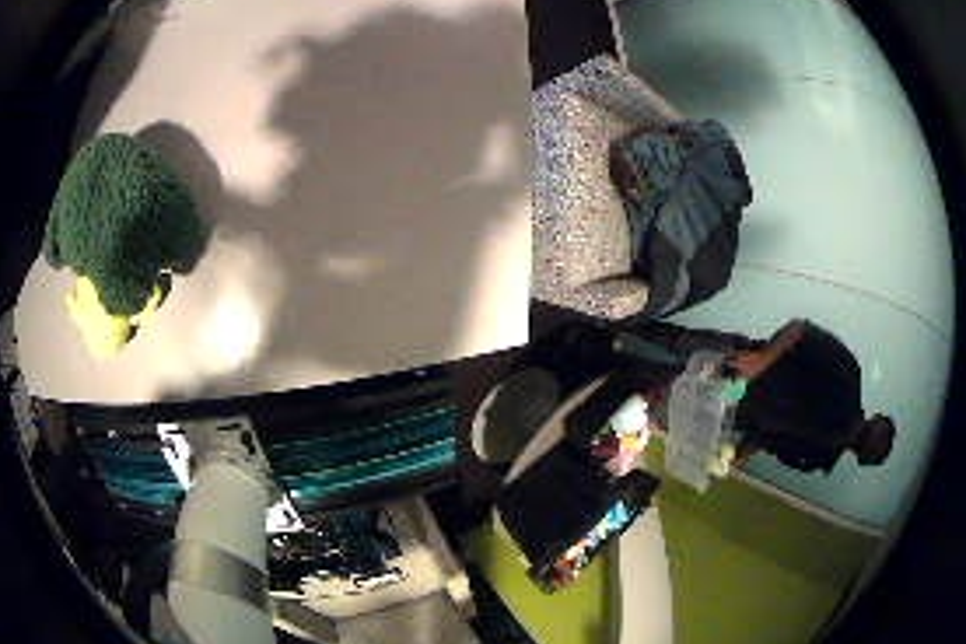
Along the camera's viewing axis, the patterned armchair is 75.5 cm out.
